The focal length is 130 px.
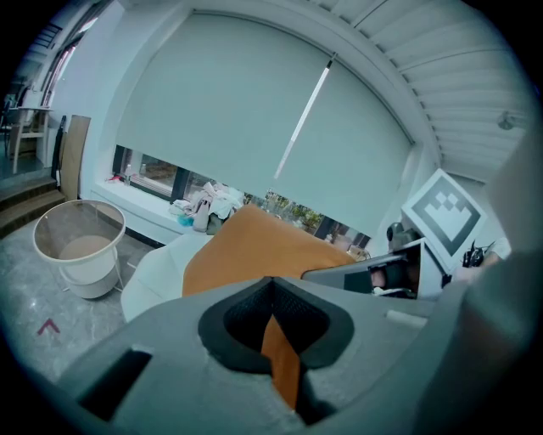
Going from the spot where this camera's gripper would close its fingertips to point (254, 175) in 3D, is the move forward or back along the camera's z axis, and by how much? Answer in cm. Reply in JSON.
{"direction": "forward", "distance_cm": 98.9}

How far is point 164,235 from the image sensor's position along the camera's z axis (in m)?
0.937

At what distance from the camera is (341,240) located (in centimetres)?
175.9

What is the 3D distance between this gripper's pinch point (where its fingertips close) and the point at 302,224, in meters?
1.639

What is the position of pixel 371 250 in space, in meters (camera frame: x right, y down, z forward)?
(1.573, 0.570, 1.690)

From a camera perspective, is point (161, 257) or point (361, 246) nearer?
point (161, 257)

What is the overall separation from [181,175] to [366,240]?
8.501 ft

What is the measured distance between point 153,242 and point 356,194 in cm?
222.3

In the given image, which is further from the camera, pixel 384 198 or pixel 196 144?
pixel 384 198

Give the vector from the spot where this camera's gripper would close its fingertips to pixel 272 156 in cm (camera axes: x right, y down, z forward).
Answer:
(0.3, -55.8, 96.0)

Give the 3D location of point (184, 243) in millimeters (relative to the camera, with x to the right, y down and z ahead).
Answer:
(-593, 199, 766)

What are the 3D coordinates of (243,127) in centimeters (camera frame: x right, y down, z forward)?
(-23.8, -73.0, 93.9)

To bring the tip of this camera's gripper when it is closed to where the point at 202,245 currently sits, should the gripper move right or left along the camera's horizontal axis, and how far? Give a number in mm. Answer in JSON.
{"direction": "left", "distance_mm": 497}

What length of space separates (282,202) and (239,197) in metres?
0.518

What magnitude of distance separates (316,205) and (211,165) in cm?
107.6

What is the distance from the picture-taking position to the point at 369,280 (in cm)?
8.7

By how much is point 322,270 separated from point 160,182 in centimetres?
177.8

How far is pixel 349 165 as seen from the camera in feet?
3.990

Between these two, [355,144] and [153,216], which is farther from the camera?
[355,144]

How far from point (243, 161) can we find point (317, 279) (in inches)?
43.12

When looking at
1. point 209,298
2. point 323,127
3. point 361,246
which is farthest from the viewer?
point 361,246

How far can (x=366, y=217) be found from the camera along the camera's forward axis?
1.498m

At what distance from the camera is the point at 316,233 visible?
62.85 inches

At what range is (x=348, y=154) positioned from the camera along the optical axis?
117.4cm

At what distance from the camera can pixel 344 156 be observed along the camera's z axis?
117.5cm

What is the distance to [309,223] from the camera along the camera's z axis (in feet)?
5.475

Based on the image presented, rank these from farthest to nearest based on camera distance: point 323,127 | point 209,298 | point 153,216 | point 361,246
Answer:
point 361,246
point 323,127
point 153,216
point 209,298
